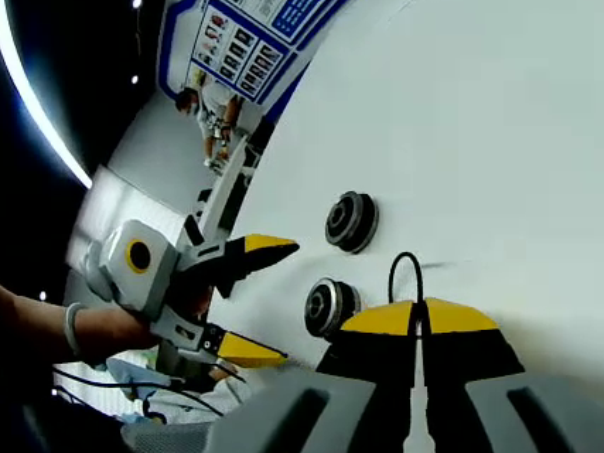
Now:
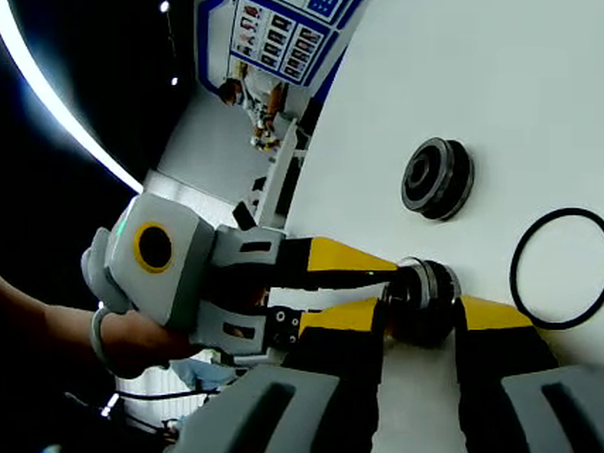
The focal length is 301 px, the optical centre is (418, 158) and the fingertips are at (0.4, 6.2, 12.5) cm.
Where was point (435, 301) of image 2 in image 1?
[338, 312]
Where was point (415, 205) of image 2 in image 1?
[333, 240]
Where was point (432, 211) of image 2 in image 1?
[345, 245]
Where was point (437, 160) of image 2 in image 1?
[351, 208]
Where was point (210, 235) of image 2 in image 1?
[175, 253]
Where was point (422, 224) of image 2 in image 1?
[338, 254]
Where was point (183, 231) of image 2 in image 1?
[158, 248]
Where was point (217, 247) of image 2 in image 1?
[180, 259]
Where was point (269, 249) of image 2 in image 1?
[218, 249]
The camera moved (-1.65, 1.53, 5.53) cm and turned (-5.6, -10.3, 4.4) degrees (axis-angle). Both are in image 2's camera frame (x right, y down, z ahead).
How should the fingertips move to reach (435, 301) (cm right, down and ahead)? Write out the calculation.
Same point in image 1: (338, 312)
Lens distortion: too large to triangulate
Depth ≈ 11.5 cm
Right of the camera ≈ 0.7 cm
Down from the camera ≈ 5.9 cm
From the fingertips = (right, down, depth) - fingertips = (0.7, 5.9, 11.5) - (0.4, 6.2, 12.5) = (0.3, -0.3, -1.0) cm
Between the fingers? yes
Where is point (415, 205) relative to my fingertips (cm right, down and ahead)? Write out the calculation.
Same point in image 1: (333, 240)
Lens distortion: too large to triangulate
Depth ≈ 15.1 cm
Right of the camera = (x - centre x) × depth / focal length = (415 - 418) × 15.1 / 301 = -0.2 cm
Down from the camera = (y - centre y) × depth / focal length = (205 - 158) × 15.1 / 301 = 2.4 cm
From the fingertips = (right, down, depth) - fingertips = (-0.2, 2.4, 15.1) - (0.4, 6.2, 12.5) = (-0.6, -3.8, 2.6) cm
Between the fingers? no
